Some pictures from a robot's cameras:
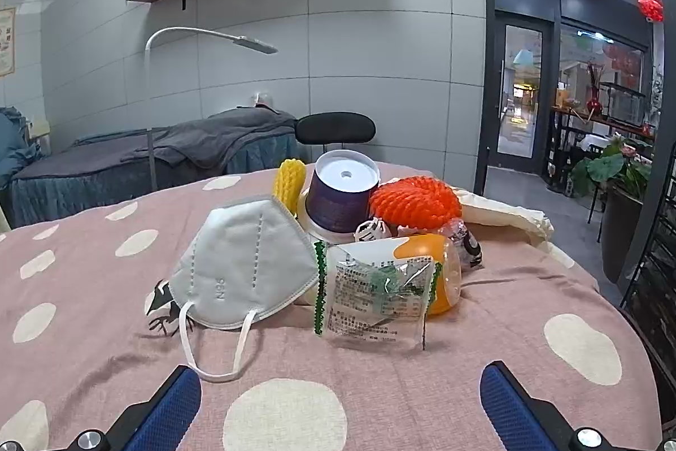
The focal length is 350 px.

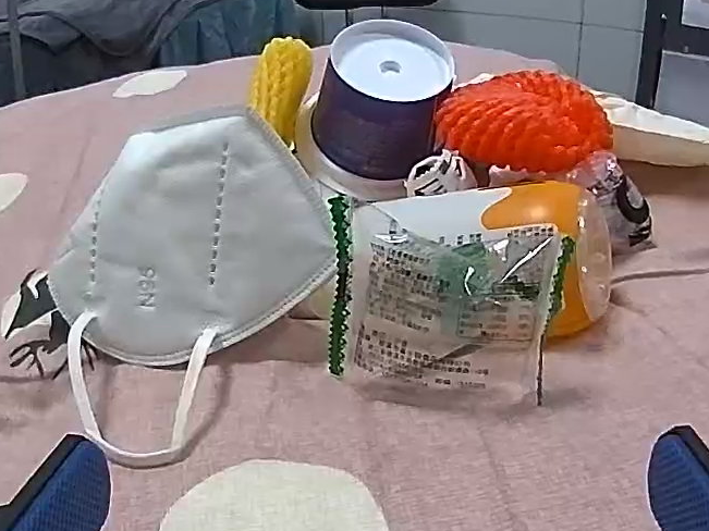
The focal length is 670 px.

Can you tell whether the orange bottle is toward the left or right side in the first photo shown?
right
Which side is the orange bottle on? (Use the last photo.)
right
